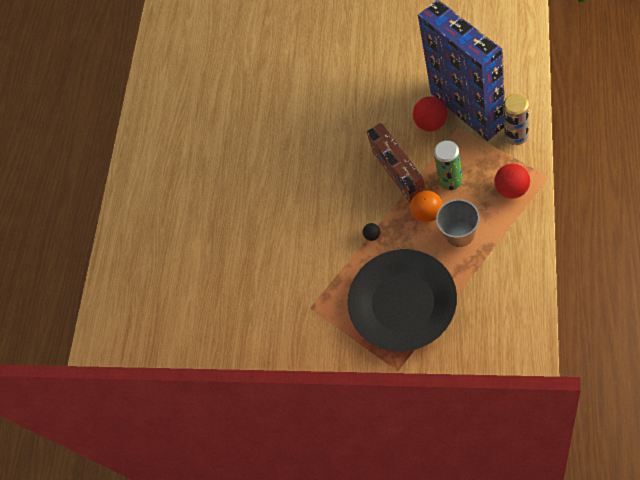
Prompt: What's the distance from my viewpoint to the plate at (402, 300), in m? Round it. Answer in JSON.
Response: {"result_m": 1.9}

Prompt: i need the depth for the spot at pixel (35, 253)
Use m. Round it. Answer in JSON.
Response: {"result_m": 3.1}

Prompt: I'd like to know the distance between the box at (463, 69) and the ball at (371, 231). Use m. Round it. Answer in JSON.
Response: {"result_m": 0.4}

